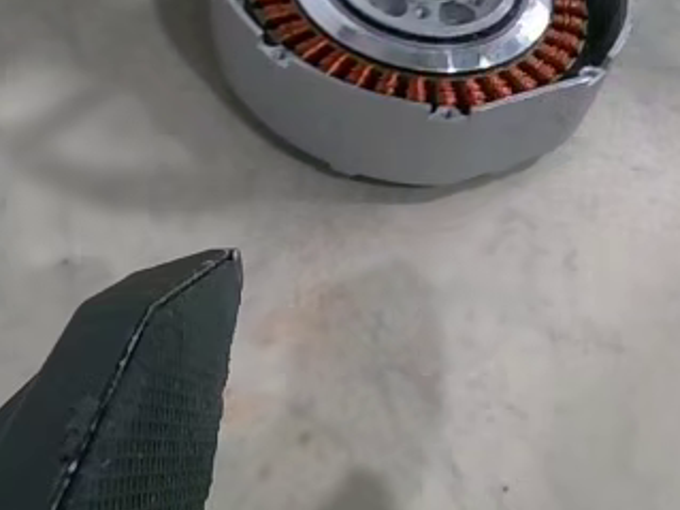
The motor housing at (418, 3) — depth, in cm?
Depth: 14 cm.
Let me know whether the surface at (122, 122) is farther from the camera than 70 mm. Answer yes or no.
yes
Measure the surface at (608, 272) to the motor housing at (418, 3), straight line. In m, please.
~0.06 m
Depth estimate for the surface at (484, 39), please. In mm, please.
I'd estimate 137 mm.
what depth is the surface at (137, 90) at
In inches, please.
It's roughly 6 in from the lens.
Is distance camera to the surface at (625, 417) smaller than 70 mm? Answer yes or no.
no
